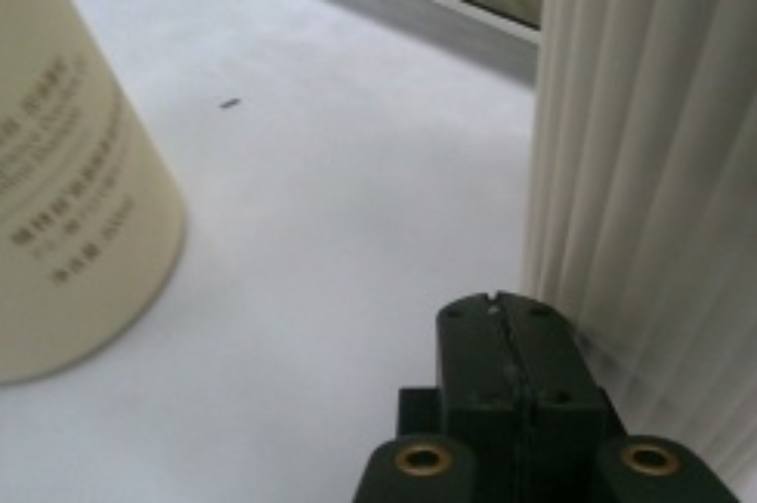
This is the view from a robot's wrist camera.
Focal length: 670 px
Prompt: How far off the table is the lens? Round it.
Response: 14cm

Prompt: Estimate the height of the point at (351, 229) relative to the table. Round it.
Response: 0cm

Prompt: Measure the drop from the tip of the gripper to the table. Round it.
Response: 4cm

